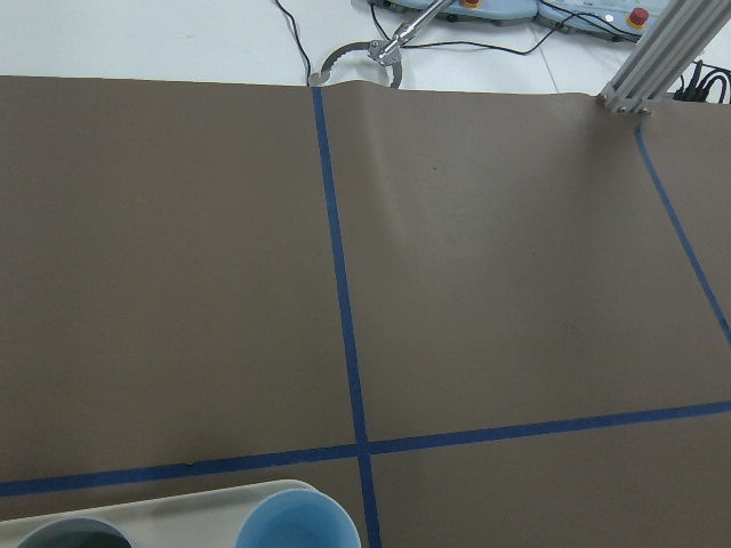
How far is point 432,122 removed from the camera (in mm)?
610

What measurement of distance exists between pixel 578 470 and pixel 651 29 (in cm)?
47.9

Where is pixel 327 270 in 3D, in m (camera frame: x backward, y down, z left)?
(-0.499, -0.007, 0.036)

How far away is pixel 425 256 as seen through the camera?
0.525 metres

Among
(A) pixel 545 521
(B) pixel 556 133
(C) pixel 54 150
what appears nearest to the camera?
(A) pixel 545 521

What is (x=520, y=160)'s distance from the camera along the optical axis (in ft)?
1.997

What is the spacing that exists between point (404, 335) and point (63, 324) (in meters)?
0.286

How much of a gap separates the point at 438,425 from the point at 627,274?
27.4 cm

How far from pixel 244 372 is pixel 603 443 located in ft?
1.046

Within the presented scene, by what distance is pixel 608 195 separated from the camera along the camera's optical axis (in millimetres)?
608

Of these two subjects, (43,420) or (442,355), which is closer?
(43,420)

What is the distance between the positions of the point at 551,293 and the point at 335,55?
1.518 ft

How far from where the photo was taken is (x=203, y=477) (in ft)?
1.307

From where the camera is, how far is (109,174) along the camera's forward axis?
0.503 meters

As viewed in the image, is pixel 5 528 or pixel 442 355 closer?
pixel 5 528

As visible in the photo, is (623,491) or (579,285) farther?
(579,285)

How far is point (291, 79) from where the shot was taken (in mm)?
748

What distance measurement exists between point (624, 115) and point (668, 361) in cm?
32.8

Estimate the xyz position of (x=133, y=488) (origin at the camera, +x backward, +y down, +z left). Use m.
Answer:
(-0.387, 0.154, 0.170)

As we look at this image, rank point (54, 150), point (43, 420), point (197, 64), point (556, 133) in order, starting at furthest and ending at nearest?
point (197, 64) → point (556, 133) → point (54, 150) → point (43, 420)

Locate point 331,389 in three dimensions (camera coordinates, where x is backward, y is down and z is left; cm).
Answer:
(-44.7, 9.5, 2.9)

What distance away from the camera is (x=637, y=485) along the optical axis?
1.500ft

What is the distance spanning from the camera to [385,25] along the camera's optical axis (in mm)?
838
